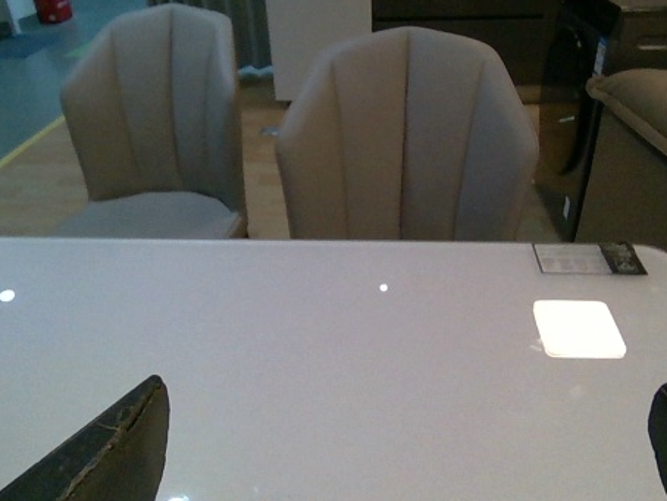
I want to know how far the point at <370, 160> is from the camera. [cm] 104.9cm.
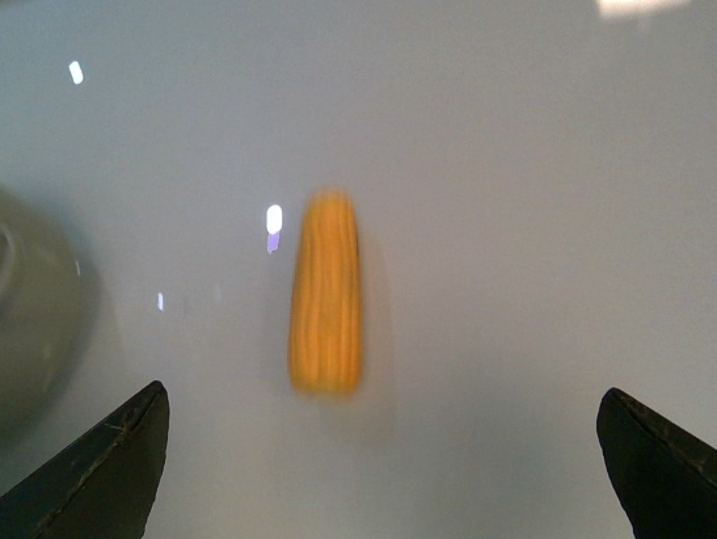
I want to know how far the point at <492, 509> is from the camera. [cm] 31.1cm.
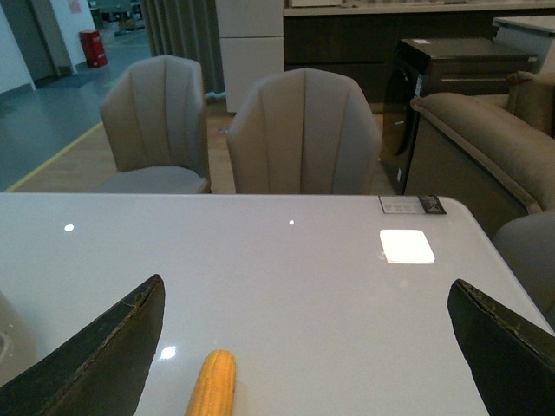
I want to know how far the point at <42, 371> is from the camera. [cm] 6.4cm.
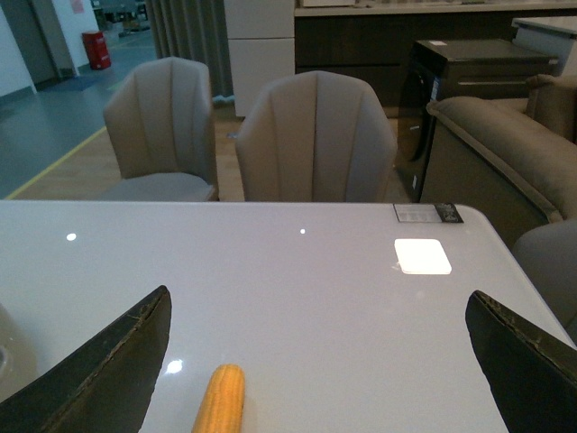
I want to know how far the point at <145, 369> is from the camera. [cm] 8.5cm.
